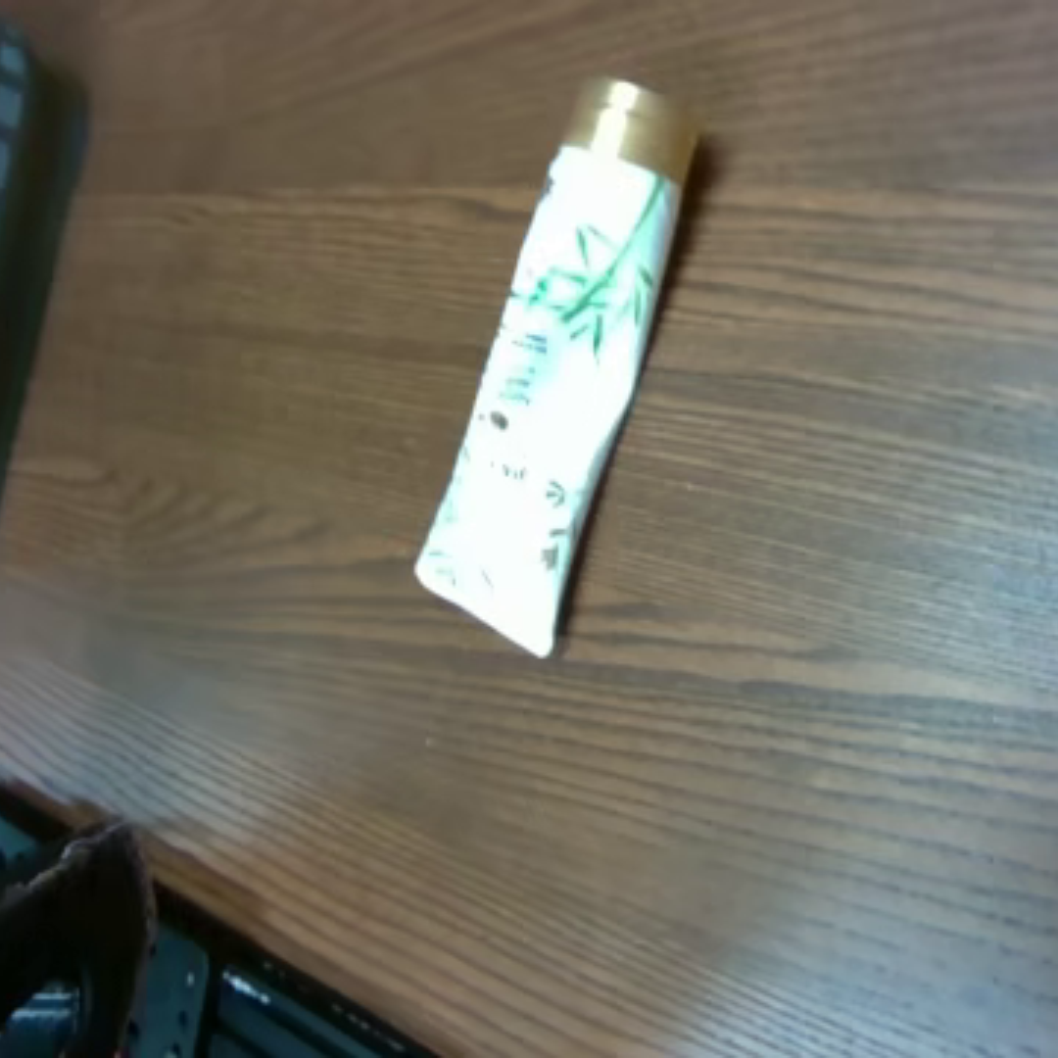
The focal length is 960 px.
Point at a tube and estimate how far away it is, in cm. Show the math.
Location: (589, 277)
Opposite edges: (480, 619), (646, 91)
Span in the image = √((646 - 480)² + (619 - 91)²) = 553 px
Physical span ≈ 20.9 cm
Depth = focal length · physical span / span in the image = 960 · 20.9 / 553 = 36.3 cm
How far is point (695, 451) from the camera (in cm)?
36.3
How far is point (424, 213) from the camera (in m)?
0.45
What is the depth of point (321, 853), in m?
0.44
